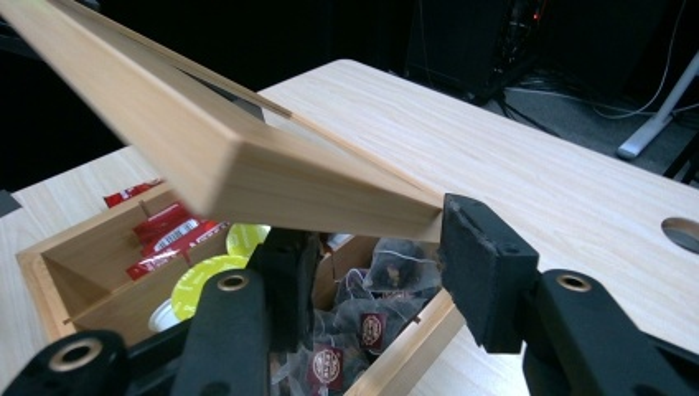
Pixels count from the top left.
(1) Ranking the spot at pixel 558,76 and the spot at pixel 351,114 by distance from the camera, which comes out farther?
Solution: The spot at pixel 558,76
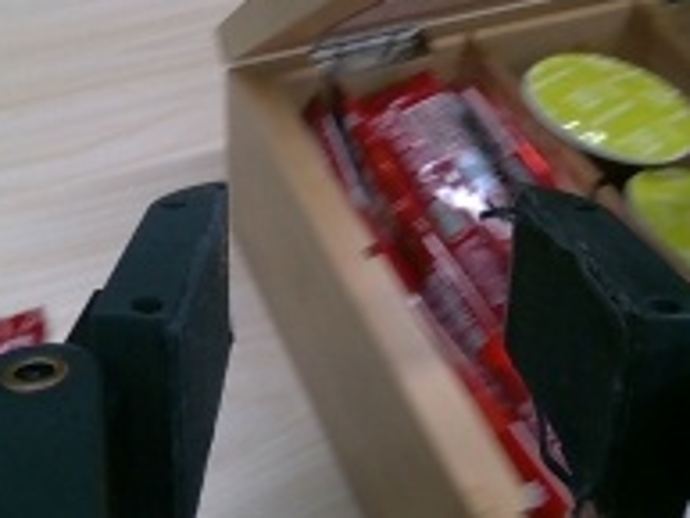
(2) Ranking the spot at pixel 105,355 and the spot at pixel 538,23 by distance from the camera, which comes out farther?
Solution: The spot at pixel 538,23
